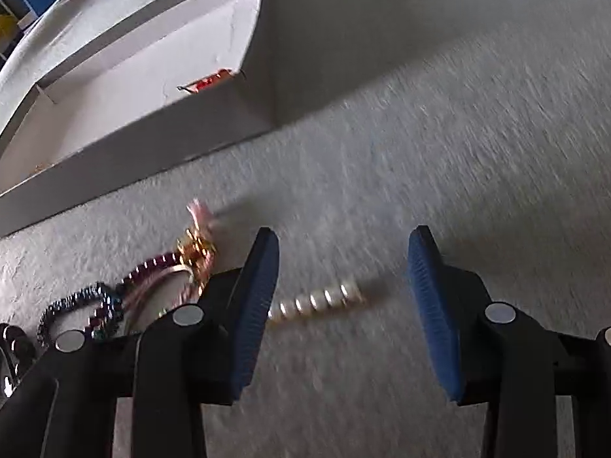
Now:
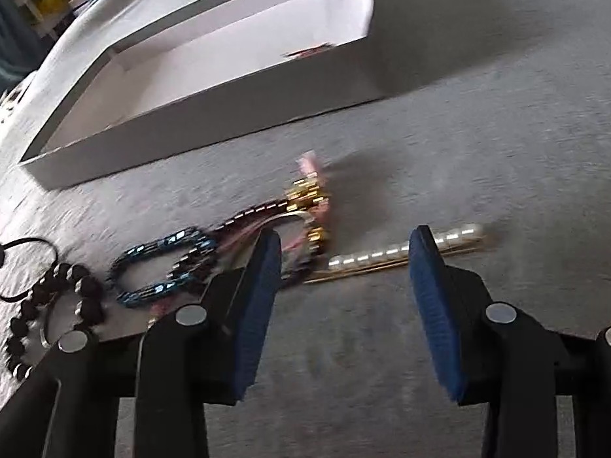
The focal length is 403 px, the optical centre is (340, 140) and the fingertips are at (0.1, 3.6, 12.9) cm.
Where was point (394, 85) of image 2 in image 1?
[286, 113]
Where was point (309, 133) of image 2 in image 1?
[204, 173]
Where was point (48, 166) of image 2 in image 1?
out of view
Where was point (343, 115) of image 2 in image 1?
[236, 150]
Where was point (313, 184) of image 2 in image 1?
[197, 236]
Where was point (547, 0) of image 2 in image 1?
out of view
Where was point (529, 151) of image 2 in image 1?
[423, 186]
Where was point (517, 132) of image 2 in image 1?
[413, 162]
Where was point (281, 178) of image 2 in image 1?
[175, 227]
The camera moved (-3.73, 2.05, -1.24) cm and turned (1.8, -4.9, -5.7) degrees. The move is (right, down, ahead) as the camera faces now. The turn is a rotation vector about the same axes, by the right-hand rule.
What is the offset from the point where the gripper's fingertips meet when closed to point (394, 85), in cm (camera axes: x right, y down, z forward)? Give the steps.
In image 1: (286, 113)
Lens distortion: small
Corrected for the turn = (286, 113) rotated by (-1.8, 4.9, 5.7) degrees = (323, 122)
Parallax in x = 323 − 394 = -71 px
Pixels from centre = 323 − 340 = -17 px
Depth = (focal length × move right − pixels from centre × move ahead) / parallax = (403 × (-3.73) − (-17) × (-1.24)) / (-71) = (-1503.19 − 21.08) / (-71) = -1524.27 / (-71) = 21.5 cm
Right of the camera = (x − centre x) × depth / focal length = (394 − 340) × 21.5 / 403 = 2.9 cm
Down from the camera = (y − centre y) × depth / focal length = (85 − 140) × 21.5 / 403 = -2.9 cm
Offset = (right, down, depth) − fingertips = (2.9, -2.9, 21.5) − (0.1, 3.6, 12.9) = (2.8, -6.5, 8.6) cm
Between the fingers? no
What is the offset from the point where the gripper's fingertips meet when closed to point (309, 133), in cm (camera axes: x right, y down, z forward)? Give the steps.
In image 1: (204, 173)
Lens distortion: too large to triangulate
Depth by eye ≈ 21.3 cm
Right of the camera = (x − centre x) × depth / focal length = (309 − 340) × 21.3 / 403 = -1.6 cm
Down from the camera = (y − centre y) × depth / focal length = (133 − 140) × 21.3 / 403 = -0.4 cm
Offset = (right, down, depth) − fingertips = (-1.6, -0.4, 21.3) − (0.1, 3.6, 12.9) = (-1.7, -4.0, 8.4) cm
Between the fingers? no
